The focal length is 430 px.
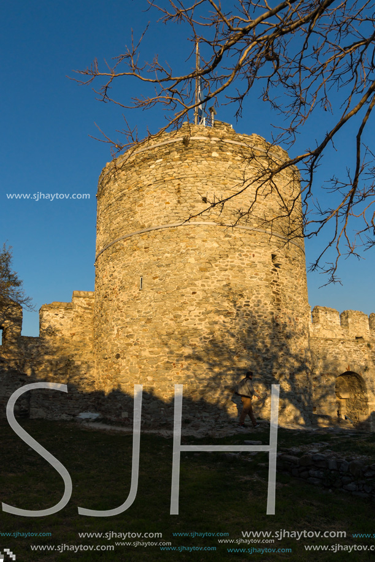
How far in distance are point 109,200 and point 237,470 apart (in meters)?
9.32

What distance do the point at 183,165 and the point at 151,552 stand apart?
9.81 meters

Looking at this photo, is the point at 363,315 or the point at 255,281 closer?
the point at 255,281

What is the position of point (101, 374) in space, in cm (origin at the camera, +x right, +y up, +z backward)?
(-259, -281, -1295)

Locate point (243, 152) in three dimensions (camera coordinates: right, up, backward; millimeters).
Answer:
(1617, 3714, -12453)

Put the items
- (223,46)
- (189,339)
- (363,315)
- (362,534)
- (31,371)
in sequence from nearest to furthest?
(223,46)
(362,534)
(189,339)
(31,371)
(363,315)

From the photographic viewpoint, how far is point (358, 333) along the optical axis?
16500mm

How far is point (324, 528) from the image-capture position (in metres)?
5.19

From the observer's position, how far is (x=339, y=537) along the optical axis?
497cm

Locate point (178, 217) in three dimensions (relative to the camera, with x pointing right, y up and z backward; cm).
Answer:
(-25, 175, -1191)

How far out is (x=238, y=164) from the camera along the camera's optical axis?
40.8ft

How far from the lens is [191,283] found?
11.5 m

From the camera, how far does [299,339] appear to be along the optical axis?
12664 mm

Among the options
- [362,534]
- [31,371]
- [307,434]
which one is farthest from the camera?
[31,371]

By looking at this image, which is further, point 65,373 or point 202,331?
point 65,373

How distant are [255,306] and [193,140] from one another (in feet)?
16.9

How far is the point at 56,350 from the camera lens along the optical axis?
1366 cm

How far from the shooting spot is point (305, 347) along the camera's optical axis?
1298 centimetres

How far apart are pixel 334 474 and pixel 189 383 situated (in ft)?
16.3

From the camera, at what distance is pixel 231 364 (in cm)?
1110

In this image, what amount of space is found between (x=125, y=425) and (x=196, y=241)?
5301 mm

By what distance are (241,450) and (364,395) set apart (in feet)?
31.3

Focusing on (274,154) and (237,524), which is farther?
(274,154)
